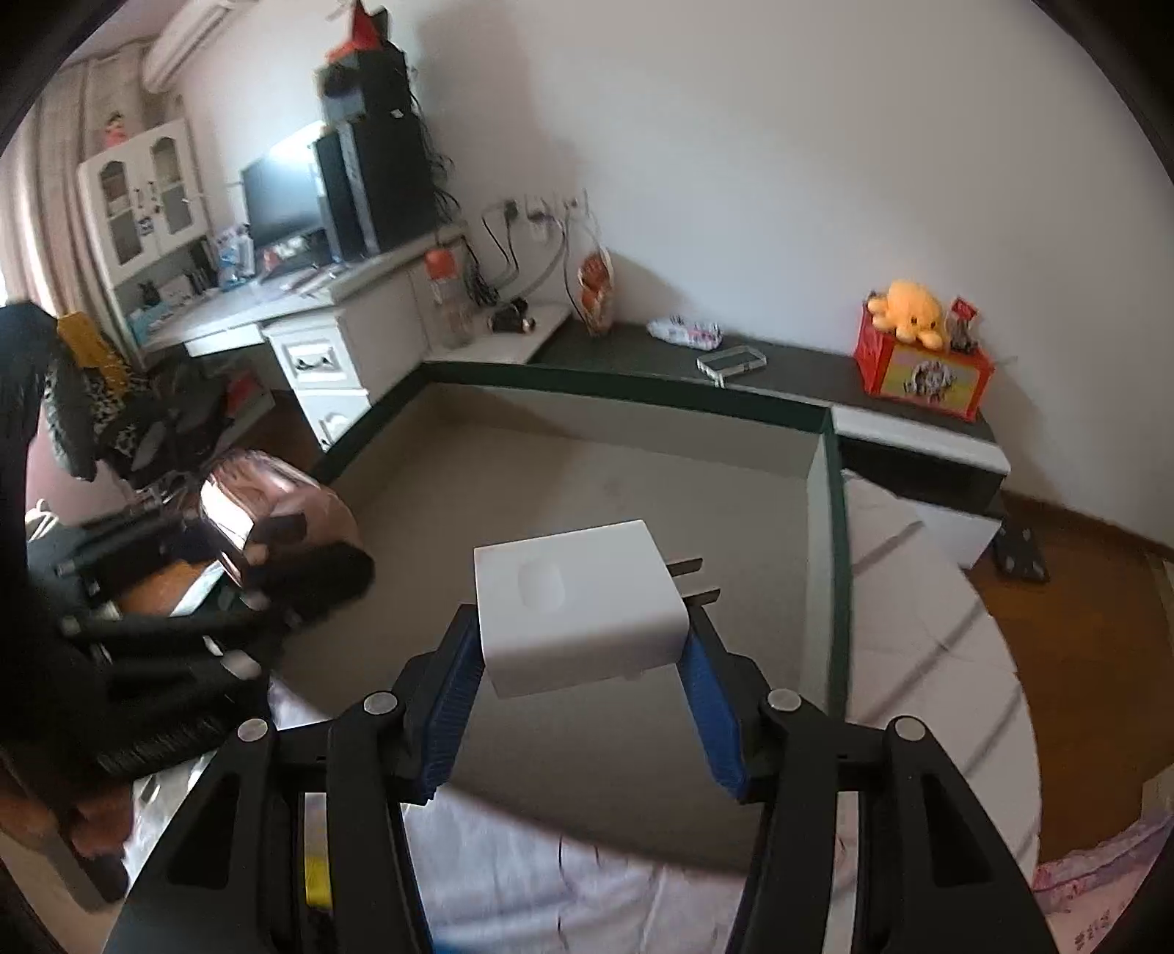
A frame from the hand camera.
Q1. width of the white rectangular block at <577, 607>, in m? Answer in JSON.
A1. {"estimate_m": 0.047}

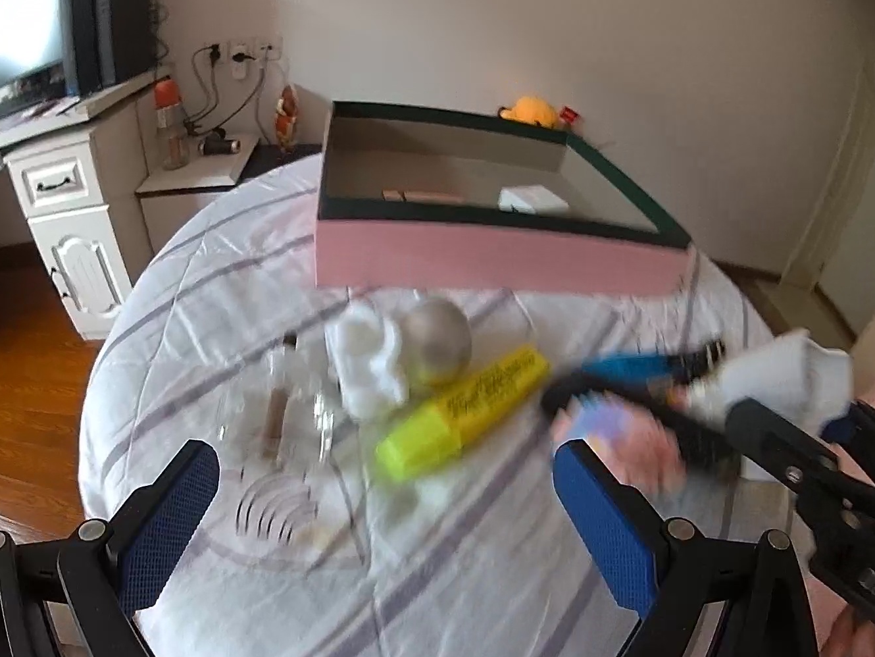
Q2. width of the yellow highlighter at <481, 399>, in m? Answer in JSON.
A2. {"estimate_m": 0.026}

